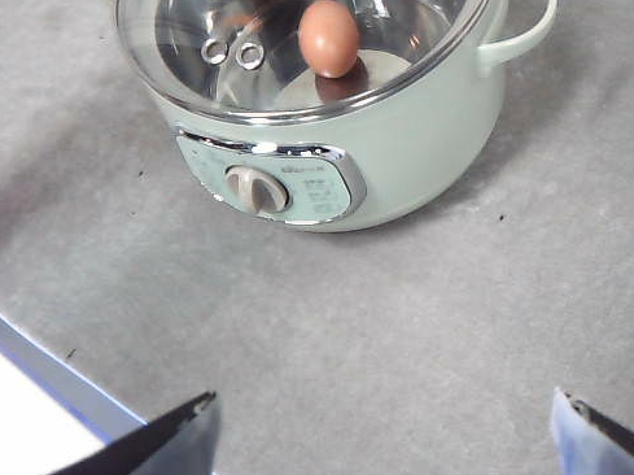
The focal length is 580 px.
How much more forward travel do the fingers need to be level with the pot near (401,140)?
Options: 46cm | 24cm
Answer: 24cm
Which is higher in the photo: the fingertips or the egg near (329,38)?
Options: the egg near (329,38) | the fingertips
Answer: the egg near (329,38)
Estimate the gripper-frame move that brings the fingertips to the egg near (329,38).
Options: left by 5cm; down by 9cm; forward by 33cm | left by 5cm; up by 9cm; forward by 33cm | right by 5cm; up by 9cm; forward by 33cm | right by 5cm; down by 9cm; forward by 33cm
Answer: left by 5cm; up by 9cm; forward by 33cm
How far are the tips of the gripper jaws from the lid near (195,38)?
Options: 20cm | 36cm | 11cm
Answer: 36cm
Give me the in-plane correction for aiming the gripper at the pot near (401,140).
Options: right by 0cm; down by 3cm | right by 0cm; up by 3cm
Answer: right by 0cm; up by 3cm
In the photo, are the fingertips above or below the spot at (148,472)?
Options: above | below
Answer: above
